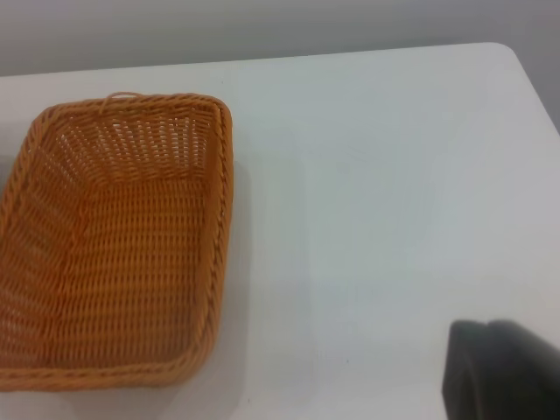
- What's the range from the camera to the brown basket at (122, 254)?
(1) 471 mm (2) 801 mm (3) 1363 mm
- 1
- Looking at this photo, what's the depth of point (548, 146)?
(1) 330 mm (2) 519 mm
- 2
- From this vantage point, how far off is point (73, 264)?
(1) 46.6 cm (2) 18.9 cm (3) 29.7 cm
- 1
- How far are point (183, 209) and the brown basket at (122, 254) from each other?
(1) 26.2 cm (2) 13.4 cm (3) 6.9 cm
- 3
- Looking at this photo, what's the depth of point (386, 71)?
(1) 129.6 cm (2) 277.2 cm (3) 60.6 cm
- 3
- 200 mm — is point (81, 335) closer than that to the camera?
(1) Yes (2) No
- 2
